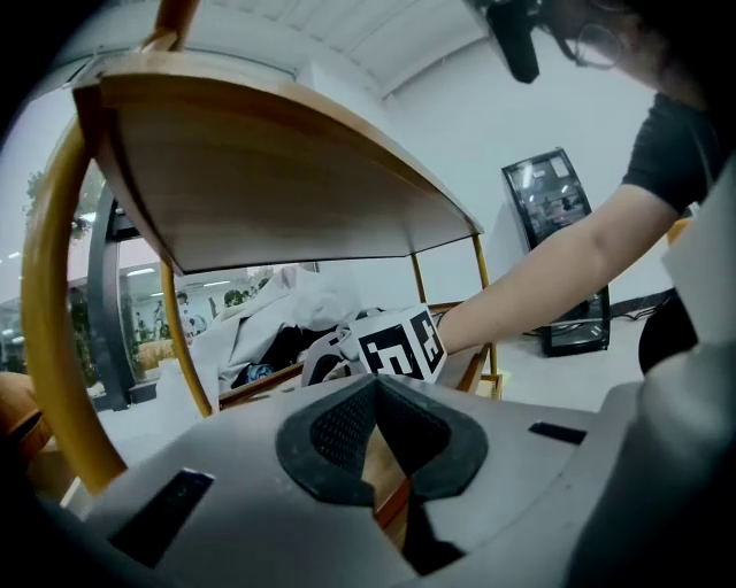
Is the tabletop @ column 266, row 173 or is point column 466, row 180 the farther one from the camera?

point column 466, row 180

Find the depth of the marker cube @ column 397, row 346. Report lengths in mm. Digits only.

139

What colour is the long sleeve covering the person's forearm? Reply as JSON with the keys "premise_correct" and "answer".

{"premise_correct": false, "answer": "The forearm is bare; the person is wearing a short dark sleeve."}

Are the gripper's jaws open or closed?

Closed, or nearly so, at the tips

Find the depth of point column 450, row 269. Report lengths in mm. Digits only.

1244

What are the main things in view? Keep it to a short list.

Wooden rack, patterned marker cube, person's arm, black cabinet, pile of fabric, windows, gripper

How far away does point column 453, row 258 sit from the point where this was shot, in mm? Digits only.

1215

